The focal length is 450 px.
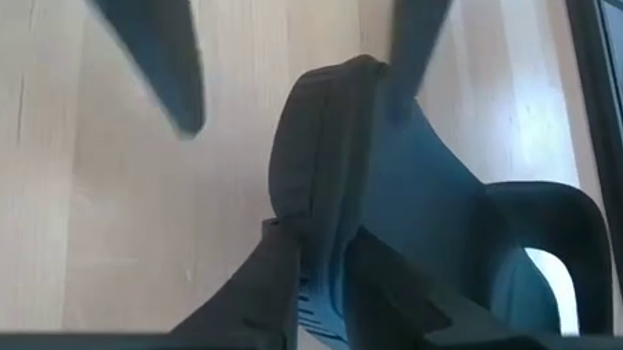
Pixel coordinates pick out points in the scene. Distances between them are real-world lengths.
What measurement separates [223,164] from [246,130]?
0.020 meters

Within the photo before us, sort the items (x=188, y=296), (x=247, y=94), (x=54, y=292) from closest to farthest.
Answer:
(x=54, y=292) < (x=188, y=296) < (x=247, y=94)

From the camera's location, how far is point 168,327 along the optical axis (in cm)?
16.3

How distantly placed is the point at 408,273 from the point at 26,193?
130mm

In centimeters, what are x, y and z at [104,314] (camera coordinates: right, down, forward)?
(-7.3, 4.9, 15.1)

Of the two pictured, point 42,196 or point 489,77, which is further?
point 489,77

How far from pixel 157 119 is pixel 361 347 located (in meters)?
0.133

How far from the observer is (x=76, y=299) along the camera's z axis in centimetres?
14.7

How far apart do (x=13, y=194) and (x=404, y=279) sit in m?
0.132

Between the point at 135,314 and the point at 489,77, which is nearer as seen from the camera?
the point at 135,314

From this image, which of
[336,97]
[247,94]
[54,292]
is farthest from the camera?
[247,94]

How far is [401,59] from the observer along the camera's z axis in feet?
0.360

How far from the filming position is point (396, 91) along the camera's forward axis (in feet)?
0.390

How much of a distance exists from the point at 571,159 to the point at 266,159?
0.899ft

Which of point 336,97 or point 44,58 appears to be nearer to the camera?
point 336,97

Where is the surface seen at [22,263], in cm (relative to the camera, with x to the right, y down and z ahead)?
(-9.5, 2.9, 13.9)

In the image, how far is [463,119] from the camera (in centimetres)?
29.8

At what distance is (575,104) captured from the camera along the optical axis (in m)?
0.392

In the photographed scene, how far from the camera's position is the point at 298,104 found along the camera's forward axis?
126 mm

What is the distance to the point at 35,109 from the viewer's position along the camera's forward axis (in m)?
0.151

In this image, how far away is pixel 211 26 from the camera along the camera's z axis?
0.202 metres

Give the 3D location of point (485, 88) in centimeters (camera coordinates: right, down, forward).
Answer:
(11.8, -5.9, 32.0)

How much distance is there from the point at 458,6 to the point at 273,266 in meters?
0.296
